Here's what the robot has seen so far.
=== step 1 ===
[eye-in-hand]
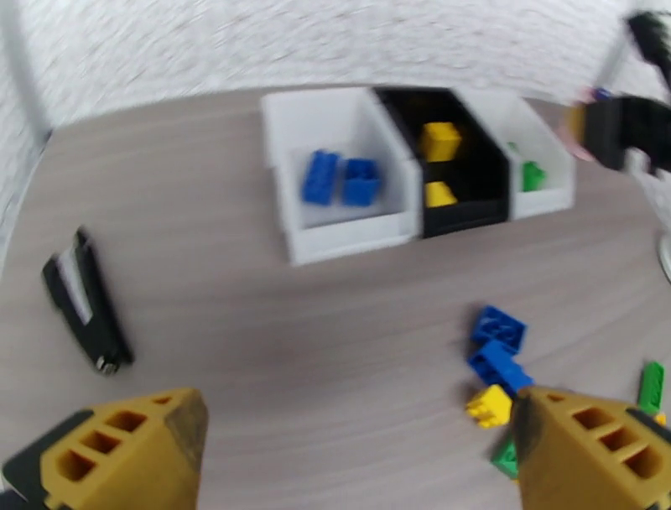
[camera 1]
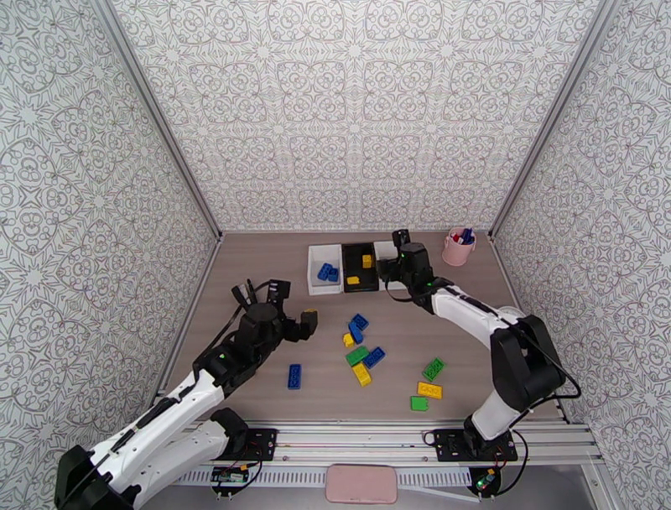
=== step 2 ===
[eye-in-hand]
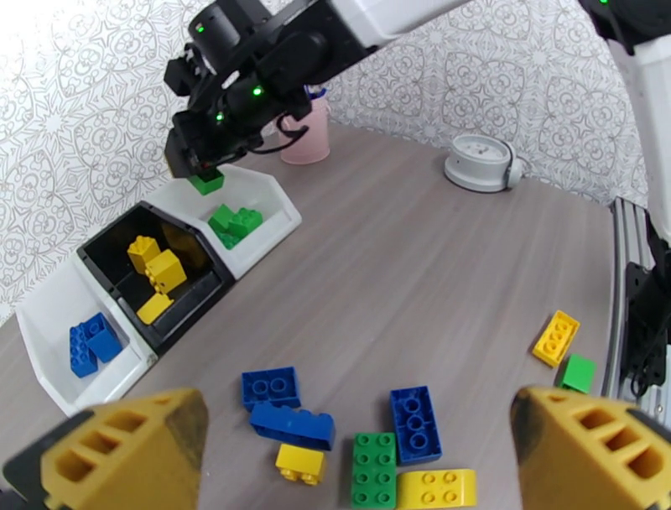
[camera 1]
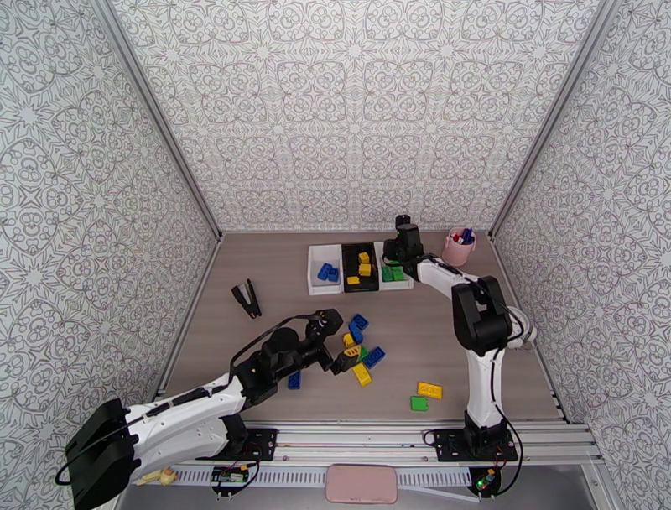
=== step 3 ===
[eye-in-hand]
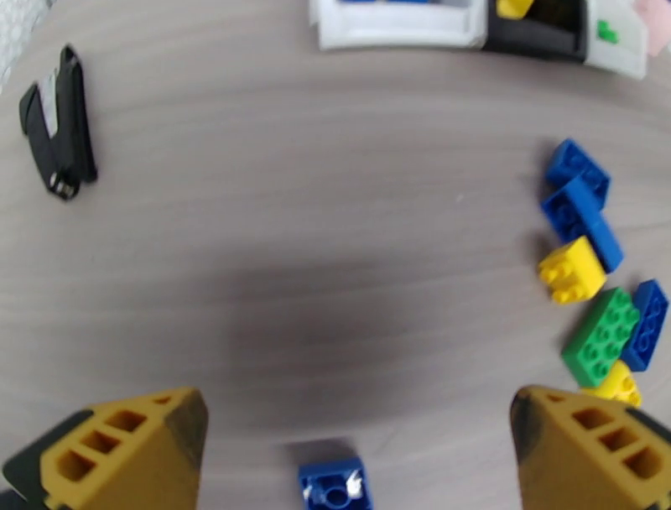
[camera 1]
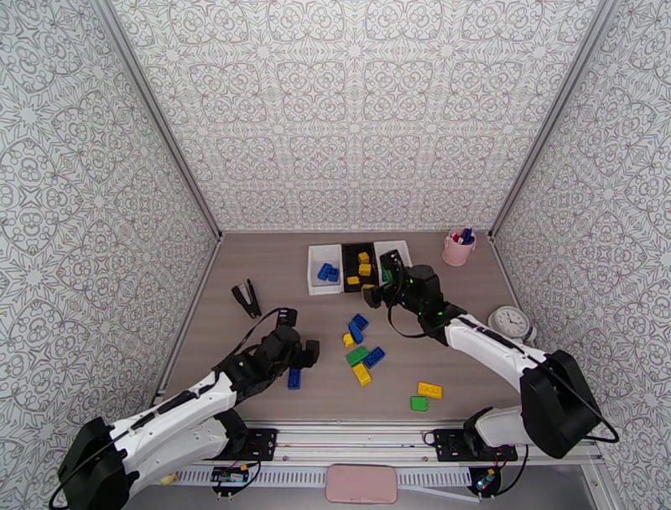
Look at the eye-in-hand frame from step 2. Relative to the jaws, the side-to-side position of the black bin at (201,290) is 15.5 cm left.
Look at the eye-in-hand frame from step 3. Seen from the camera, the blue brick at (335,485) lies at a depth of 13.6 cm.
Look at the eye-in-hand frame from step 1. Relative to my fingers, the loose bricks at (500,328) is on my right.
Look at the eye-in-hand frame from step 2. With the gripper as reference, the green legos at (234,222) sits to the left.
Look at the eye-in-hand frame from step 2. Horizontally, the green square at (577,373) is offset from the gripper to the right.
